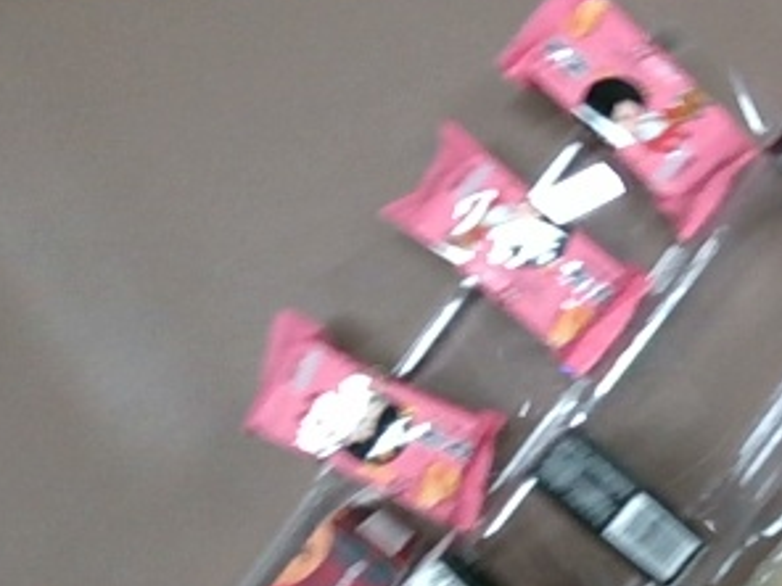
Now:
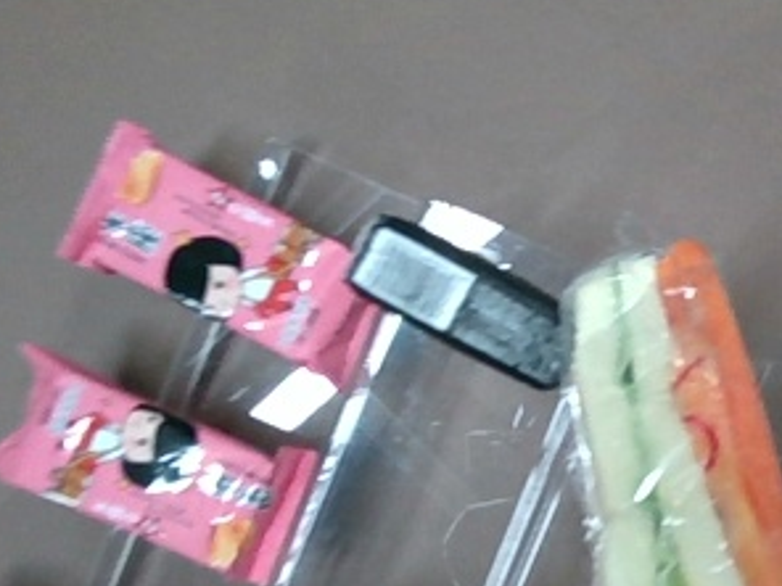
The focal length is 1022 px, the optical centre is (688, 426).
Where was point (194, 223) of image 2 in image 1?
[617, 63]
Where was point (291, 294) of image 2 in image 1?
[676, 140]
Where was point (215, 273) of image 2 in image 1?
[620, 108]
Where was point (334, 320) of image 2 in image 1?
[702, 170]
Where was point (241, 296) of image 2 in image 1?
[636, 132]
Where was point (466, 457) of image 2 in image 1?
[735, 323]
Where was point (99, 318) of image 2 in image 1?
[470, 128]
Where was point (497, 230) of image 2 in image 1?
out of view
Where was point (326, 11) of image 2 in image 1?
out of view
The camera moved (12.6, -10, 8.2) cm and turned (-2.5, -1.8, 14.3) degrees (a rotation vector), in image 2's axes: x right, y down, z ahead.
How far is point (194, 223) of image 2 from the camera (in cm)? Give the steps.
Same point in image 1: (617, 63)
Lens distortion: small
Without the rotation = (617, 63) rotated by (2.5, 1.8, -14.3) degrees = (554, 39)
Disparity in x = 554 − 194 = 360 px
Pixels from centre = 554 − 688 = -134 px
Depth = (focal length × move right − pixels from centre × move ahead) / disparity = (1022 × 12.6 − (-134) × 8.2) / 360 = (12877.2 − (-1098.8)) / 360 = 13976 / 360 = 38.8 cm
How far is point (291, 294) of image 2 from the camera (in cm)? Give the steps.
Same point in image 1: (676, 140)
Lens distortion: small
Without the rotation = (676, 140) rotated by (2.5, 1.8, -14.3) degrees = (631, 100)
Disparity in x = 631 − 291 = 340 px
Pixels from centre = 631 − 688 = -57 px
Depth = (focal length × move right − pixels from centre × move ahead) / disparity = (1022 × 12.6 − (-57) × 8.2) / 340 = (12877.2 − (-467.4)) / 340 = 13344.6 / 340 = 39.2 cm
